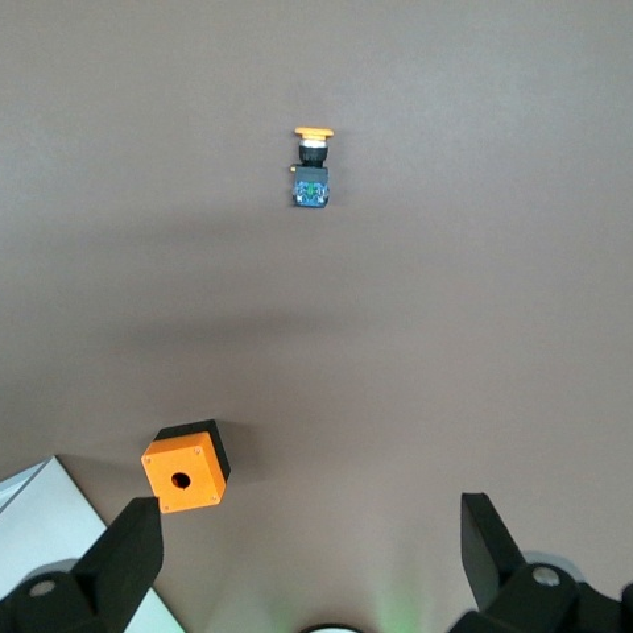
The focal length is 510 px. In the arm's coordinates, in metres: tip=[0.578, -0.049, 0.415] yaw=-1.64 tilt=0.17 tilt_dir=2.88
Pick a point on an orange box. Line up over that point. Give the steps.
Orange box: at (185, 462)
Spot straight below the gripper: (342, 268)
Gap right in the image ≈ -0.176 m
Gap up in the image ≈ -0.205 m
Image right, in the arm's axes = (cos(yaw), sin(yaw)) = (cos(-1.64), sin(-1.64)) = (-0.069, -0.998)
Image up, in the arm's axes = (-sin(yaw), cos(yaw)) = (0.998, -0.069)
Move = gap right * image right + gap up * image up = -0.176 * (-0.069, -0.998) + (-0.205) * (0.998, -0.069) = (-0.192, 0.190) m
Goal = tip + move = (0.578, -0.049) + (-0.192, 0.190) = (0.386, 0.141) m
Length of the move = sqrt((-0.192)^2 + 0.190^2) = 0.270 m
Lined up before the move (within 0.02 m)? 0.270 >= 0.02, so no
